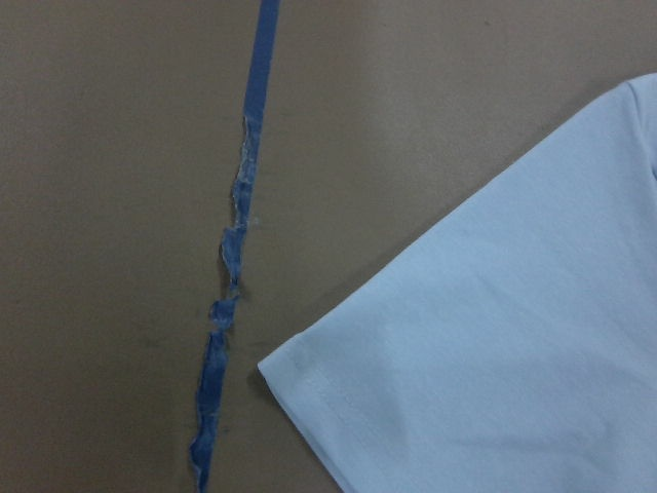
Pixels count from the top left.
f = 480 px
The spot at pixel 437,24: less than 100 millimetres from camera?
no
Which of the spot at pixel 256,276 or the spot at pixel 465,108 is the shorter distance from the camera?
the spot at pixel 256,276
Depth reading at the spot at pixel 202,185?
about 217 millimetres
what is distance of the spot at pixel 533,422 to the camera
about 199 millimetres
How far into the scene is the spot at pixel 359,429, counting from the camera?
about 190 millimetres
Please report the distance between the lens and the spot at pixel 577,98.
about 260 millimetres
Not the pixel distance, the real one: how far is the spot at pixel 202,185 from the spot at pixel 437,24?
about 159 millimetres
